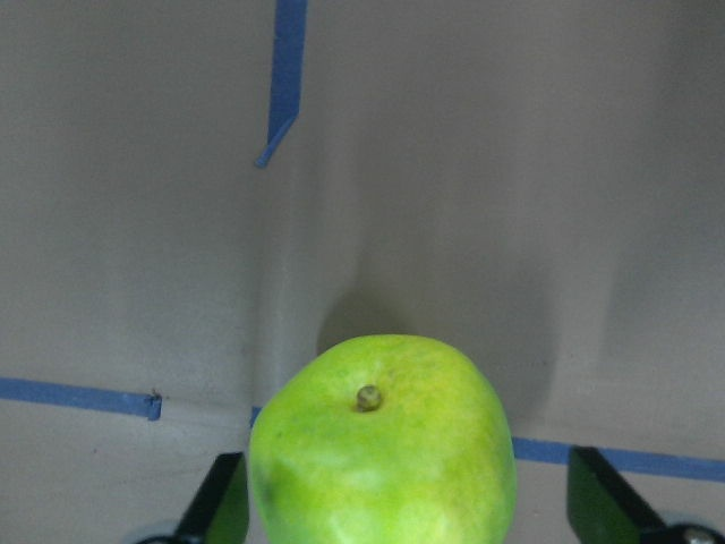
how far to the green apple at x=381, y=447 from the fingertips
Estimated at 2.4 cm.

